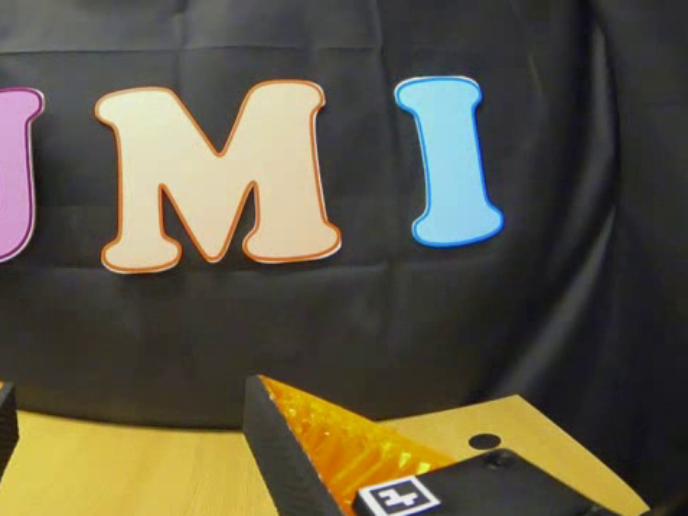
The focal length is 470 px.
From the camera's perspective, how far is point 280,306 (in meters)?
0.716

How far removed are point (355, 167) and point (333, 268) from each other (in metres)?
0.180

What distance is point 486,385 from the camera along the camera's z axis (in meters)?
0.864

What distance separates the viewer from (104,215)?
0.610 metres

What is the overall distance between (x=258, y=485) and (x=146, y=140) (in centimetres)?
61.8

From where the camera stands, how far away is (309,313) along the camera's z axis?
730 millimetres

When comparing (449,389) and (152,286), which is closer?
(152,286)

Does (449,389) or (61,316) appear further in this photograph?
(449,389)

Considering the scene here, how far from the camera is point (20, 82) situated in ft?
1.747

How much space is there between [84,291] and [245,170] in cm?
33.0

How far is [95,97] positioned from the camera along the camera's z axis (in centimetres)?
58.0

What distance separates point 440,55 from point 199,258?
57.3 centimetres

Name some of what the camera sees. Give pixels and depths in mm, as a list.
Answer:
- table [163,503]: 526 mm

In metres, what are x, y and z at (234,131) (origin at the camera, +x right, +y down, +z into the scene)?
(-0.162, -0.219, 0.666)

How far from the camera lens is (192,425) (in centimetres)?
73.3

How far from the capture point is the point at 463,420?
81.4 centimetres

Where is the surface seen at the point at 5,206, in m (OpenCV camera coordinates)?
(-0.497, -0.076, 0.543)

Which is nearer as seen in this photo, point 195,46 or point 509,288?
point 195,46
